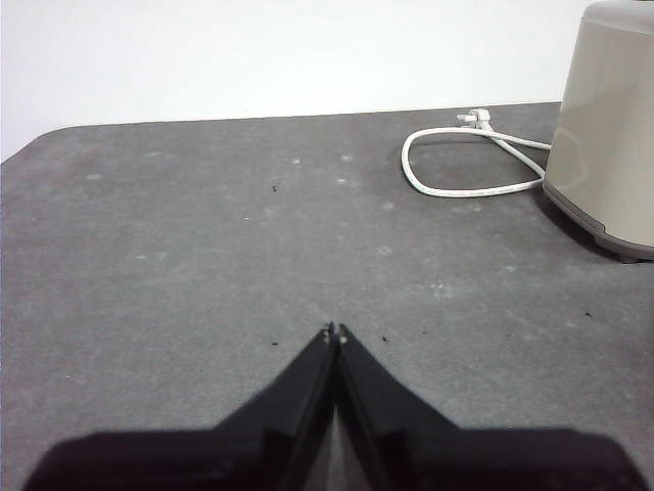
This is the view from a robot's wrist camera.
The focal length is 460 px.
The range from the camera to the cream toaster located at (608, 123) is 353 millimetres.
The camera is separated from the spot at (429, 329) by 315 millimetres.
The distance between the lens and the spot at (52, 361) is 296 millimetres.
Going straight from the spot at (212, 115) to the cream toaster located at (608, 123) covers 575 millimetres.
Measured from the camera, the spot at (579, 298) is 340 millimetres away.
